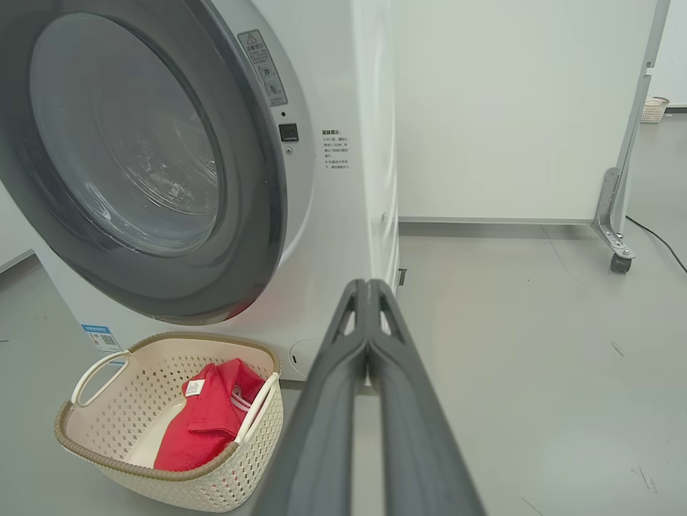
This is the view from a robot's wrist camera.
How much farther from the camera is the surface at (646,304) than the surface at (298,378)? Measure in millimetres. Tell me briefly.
About 149 mm.
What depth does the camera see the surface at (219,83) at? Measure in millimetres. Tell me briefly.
About 330 mm.
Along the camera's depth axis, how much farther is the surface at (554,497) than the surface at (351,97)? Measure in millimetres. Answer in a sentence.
I'd say 65 mm.
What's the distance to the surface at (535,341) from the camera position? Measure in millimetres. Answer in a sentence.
The depth is 708 mm.
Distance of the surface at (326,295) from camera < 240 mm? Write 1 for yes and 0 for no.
0
